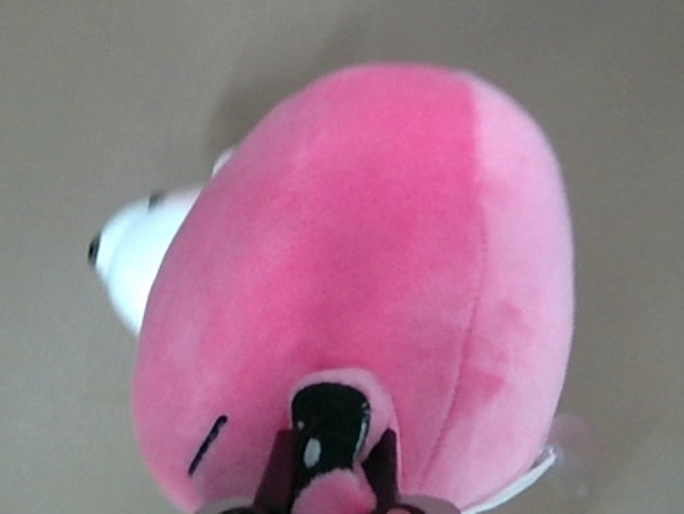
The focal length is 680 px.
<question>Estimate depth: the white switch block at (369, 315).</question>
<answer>Not in view.</answer>
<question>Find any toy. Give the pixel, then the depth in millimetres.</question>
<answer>(376, 251), 169 millimeters</answer>
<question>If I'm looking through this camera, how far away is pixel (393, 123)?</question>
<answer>182 millimeters.</answer>
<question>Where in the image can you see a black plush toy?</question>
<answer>Not visible.</answer>
